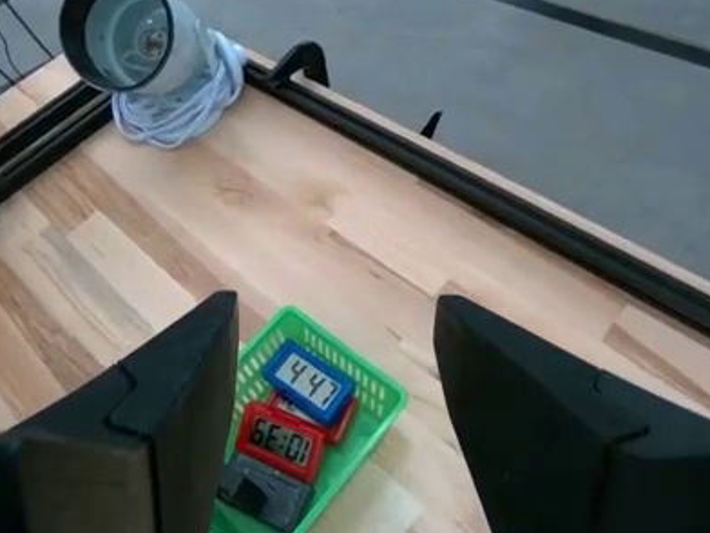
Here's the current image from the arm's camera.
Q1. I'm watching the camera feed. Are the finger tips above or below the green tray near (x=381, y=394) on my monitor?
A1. above

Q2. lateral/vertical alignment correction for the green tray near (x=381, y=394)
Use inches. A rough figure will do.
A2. 2 inches to the right / 8 inches down

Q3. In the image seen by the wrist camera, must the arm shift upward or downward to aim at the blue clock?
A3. down

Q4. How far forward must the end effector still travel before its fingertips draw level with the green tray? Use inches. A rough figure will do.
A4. 9 inches

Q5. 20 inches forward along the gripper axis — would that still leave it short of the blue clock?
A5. nope

